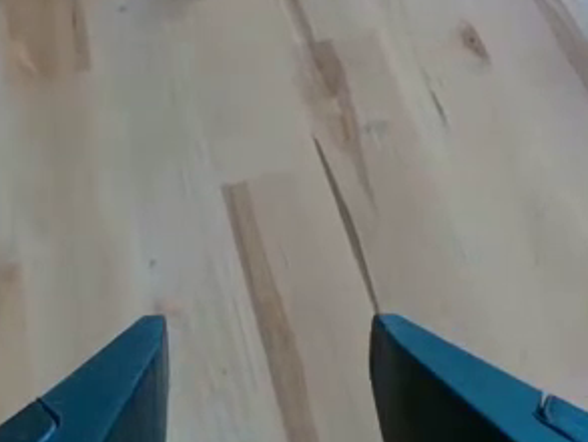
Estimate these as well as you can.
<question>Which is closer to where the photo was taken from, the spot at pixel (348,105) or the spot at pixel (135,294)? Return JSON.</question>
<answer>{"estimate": "spot at pixel (135,294)"}</answer>
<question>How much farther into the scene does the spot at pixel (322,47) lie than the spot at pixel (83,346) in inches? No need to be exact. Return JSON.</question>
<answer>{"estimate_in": 3}</answer>
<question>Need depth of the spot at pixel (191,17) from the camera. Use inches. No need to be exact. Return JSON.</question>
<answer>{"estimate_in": 12}</answer>
